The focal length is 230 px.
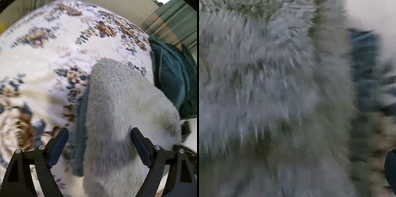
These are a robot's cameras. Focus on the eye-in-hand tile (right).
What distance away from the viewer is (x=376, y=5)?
1.126 ft

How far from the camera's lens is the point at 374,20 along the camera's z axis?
34.0 centimetres

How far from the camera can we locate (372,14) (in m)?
0.343

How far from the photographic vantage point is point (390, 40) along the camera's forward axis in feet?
1.082

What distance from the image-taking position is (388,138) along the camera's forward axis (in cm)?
31.1

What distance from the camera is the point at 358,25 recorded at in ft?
1.129

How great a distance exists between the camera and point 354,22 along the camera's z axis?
13.65 inches
